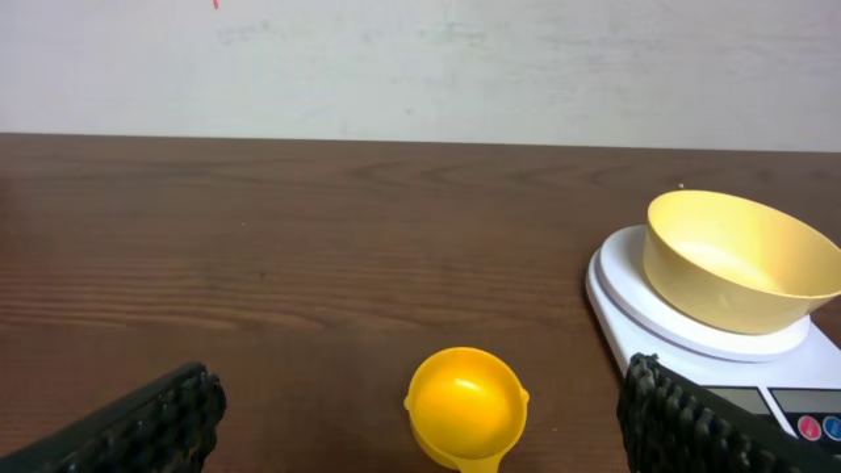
In the tool frame, what's the up-or-down component of the offset to the bright yellow scoop at [465, 402] from the tool axis? No need to be exact. Tell me briefly.

I'd say 129 mm down.

State the lateral offset of the bright yellow scoop at [465, 402] with respect to the gripper tips. No need to be exact. Tell me briefly.

26 mm to the right, approximately.

What lateral correction lines the TCP up with the pale yellow bowl at [743, 267]? No need to be exact. Tell me briefly.

That's 241 mm to the right.

Should the TCP slide left or right to align with the scale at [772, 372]? Tell me briefly.

Looks like right.

How far forward must the end effector still travel before its fingertips come level with the bright yellow scoop at [465, 402]? No need to be exact. Tell me briefly.

Around 115 mm forward.

